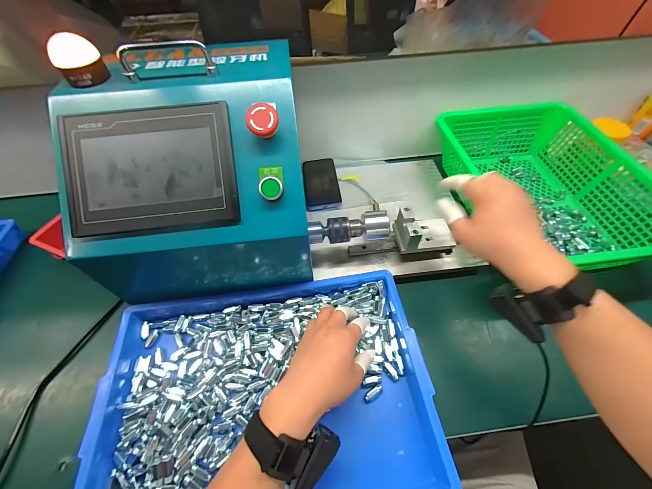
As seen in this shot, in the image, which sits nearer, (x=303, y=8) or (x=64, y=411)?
(x=64, y=411)

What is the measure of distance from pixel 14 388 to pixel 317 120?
2.329ft

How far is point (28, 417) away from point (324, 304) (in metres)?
0.439

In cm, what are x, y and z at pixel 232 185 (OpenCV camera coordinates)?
(-11.7, -7.4, 35.4)

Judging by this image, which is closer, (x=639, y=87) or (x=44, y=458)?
(x=44, y=458)

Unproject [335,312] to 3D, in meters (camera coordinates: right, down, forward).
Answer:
(0.013, 0.094, 0.393)

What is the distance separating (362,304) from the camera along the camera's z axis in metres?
0.459

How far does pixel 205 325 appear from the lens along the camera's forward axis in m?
0.453

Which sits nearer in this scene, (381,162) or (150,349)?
(150,349)

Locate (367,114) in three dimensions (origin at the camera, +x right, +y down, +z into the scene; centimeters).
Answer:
(9.6, -30.3, 65.8)

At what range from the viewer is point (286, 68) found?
14.68 inches

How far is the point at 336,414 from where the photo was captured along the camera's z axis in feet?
1.250

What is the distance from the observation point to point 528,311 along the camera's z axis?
32.1 cm

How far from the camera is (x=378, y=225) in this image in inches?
17.19

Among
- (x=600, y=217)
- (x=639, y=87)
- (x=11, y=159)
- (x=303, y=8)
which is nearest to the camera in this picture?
(x=600, y=217)

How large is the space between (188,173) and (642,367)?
0.503 meters

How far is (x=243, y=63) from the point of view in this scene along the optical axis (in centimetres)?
38.6

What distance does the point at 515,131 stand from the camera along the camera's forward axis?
65.8 centimetres

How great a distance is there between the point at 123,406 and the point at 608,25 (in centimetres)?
197.4

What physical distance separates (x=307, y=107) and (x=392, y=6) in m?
2.086

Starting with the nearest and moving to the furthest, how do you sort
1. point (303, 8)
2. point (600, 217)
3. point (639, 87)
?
point (600, 217) < point (639, 87) < point (303, 8)

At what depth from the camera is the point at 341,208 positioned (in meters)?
0.566

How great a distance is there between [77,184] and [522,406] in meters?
0.645
